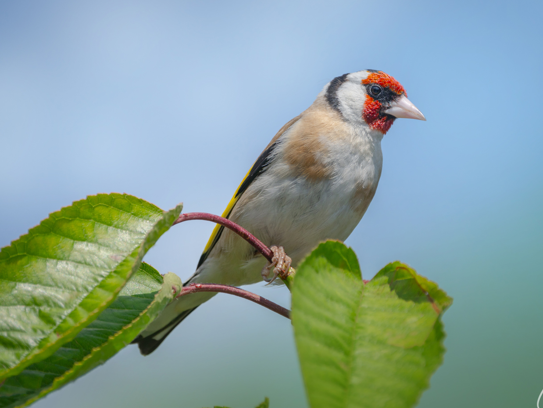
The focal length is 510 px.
What distance is the thin twig near column 235, row 292 from the camera at?
=> 14.8 cm.
